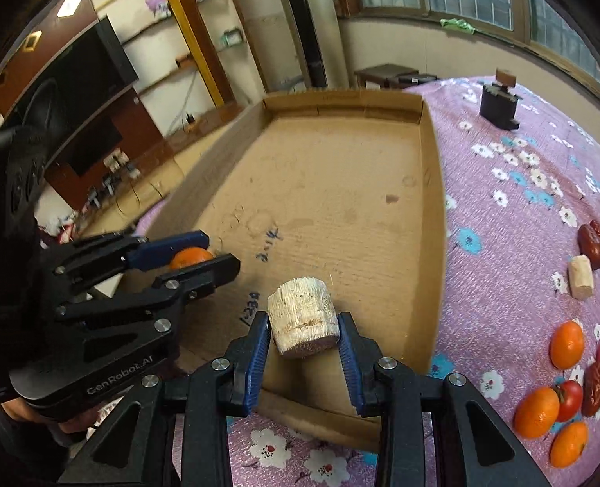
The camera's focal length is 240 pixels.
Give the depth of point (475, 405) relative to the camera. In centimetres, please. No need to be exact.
roughly 5 centimetres
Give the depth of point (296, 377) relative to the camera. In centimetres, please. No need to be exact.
roughly 12 centimetres
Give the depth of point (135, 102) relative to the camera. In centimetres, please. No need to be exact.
roughly 126 centimetres
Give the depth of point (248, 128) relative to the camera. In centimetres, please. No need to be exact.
roughly 26 centimetres
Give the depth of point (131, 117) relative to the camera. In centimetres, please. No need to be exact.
roughly 131 centimetres
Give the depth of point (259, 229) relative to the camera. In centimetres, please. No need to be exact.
roughly 19 centimetres
